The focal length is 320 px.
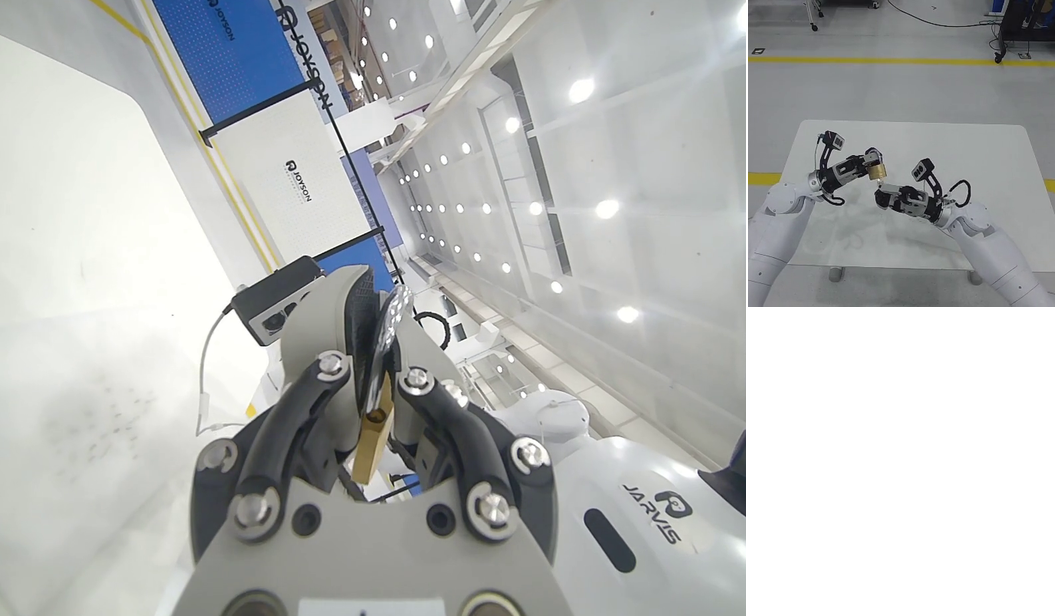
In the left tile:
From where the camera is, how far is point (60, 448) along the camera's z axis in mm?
255

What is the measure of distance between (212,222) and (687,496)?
2735 mm

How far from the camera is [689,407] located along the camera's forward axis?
12.599 ft

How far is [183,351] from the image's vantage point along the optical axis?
46.2cm

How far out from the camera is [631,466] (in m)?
0.37

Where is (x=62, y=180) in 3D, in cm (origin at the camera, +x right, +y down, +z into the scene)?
(-36.3, -14.8, 35.1)

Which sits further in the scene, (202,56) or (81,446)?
(202,56)

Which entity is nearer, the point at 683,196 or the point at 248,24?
the point at 248,24

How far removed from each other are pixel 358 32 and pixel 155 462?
9.24 metres

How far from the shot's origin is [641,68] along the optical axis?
2849 millimetres

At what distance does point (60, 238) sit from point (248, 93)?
10.069 ft

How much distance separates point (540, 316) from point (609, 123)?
137.35 inches

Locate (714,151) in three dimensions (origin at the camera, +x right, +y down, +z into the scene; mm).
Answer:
(3144, -1436, 2555)

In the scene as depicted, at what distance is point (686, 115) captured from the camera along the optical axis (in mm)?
2642

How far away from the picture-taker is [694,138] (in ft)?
8.71

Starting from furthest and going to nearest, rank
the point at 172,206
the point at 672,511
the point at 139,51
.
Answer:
1. the point at 139,51
2. the point at 172,206
3. the point at 672,511

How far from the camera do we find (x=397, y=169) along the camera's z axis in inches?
297.51

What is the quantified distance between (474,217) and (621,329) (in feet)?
11.65

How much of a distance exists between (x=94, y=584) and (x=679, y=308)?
5029 millimetres

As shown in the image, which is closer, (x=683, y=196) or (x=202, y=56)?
(x=202, y=56)

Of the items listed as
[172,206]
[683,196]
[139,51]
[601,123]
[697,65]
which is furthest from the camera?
[601,123]

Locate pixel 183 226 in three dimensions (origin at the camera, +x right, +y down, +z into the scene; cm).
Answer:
(-35.3, -15.2, 58.8)

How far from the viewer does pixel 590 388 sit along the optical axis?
520.0 cm
